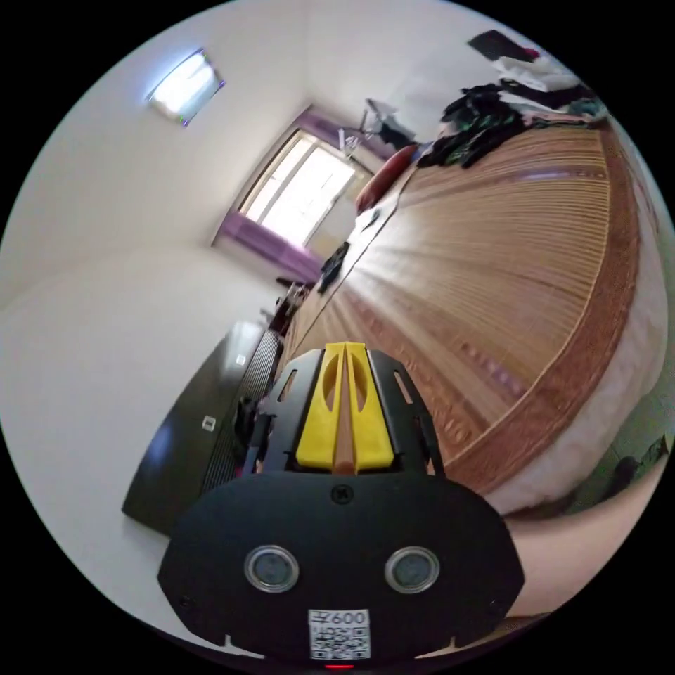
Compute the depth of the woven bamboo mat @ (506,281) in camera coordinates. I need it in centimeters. The camera is 31.7cm from the woven bamboo mat @ (506,281).
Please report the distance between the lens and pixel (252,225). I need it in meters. The camera is 4.524m from pixel (252,225).
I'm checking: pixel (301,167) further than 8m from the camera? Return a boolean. false
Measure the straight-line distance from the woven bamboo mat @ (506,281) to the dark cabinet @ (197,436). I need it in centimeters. Just about 185.0cm.
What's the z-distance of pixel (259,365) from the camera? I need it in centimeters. The camera is 223.1cm from pixel (259,365).
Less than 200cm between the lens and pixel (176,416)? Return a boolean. true
